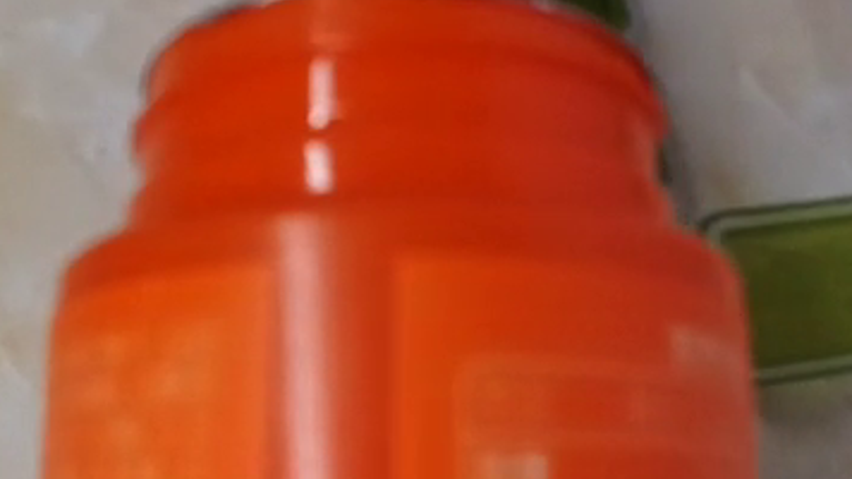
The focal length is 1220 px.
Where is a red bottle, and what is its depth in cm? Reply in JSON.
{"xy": [403, 370], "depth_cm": 6.5}
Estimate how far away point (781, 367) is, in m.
0.182
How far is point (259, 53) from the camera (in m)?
0.080
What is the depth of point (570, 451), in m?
0.065
